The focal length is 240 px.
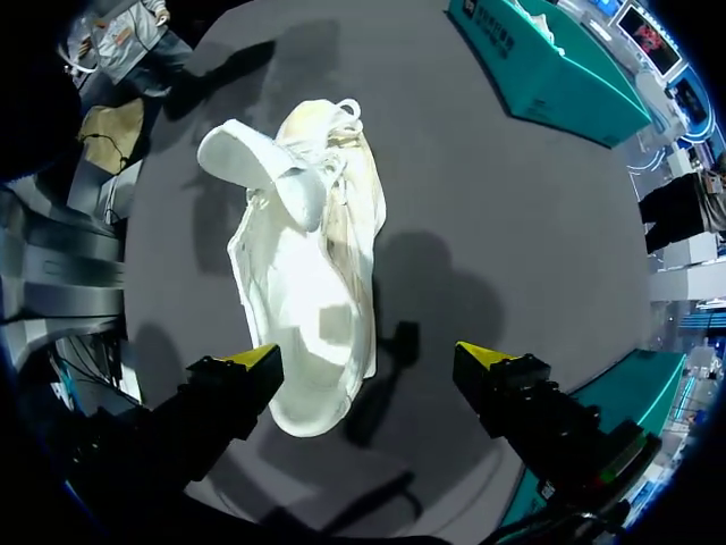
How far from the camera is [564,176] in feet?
0.81

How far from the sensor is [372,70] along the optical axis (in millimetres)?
266

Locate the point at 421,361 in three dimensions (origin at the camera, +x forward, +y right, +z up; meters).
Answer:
(0.223, 0.053, -0.100)

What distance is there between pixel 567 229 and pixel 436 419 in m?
0.29

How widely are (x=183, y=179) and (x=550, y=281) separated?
499mm

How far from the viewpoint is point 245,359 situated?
79mm

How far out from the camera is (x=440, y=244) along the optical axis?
0.776ft

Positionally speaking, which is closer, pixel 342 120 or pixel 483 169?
pixel 342 120

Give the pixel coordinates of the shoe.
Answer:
(304, 273)

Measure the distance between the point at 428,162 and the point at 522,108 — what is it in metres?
0.18

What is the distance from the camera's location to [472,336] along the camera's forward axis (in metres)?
0.23

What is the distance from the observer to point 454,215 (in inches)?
9.45

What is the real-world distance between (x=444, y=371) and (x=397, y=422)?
7.6 centimetres

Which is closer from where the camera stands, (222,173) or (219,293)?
(222,173)

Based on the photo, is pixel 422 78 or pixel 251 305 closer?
pixel 251 305

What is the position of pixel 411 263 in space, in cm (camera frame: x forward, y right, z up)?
(23.4, 4.2, -0.2)

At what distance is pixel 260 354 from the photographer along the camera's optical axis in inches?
3.44

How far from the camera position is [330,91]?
0.859ft
